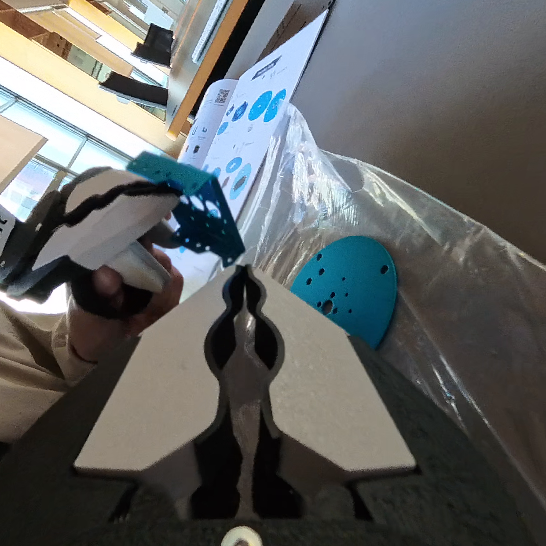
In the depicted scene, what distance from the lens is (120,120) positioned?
450.5 centimetres

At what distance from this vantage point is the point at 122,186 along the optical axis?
0.173 m

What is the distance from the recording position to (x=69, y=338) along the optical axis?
0.913ft

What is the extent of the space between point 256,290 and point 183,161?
1.608ft

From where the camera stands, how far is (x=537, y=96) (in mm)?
144

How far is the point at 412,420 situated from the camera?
0.238 feet

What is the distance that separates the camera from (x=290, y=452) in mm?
66

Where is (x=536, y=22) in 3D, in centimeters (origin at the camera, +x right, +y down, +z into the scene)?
(10.2, -9.7, 15.9)

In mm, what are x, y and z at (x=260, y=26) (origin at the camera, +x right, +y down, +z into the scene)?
(-24, -358, 563)

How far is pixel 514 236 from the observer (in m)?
0.128

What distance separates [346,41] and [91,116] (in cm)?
507.3

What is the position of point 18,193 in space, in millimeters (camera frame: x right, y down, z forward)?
(-2174, -654, 2920)

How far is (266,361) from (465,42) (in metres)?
0.183

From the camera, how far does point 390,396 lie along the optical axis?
0.256 feet

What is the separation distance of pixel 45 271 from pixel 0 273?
63 mm

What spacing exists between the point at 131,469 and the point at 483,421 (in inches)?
4.03

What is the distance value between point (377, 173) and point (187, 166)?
4.21 inches

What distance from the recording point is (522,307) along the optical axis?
0.378 ft
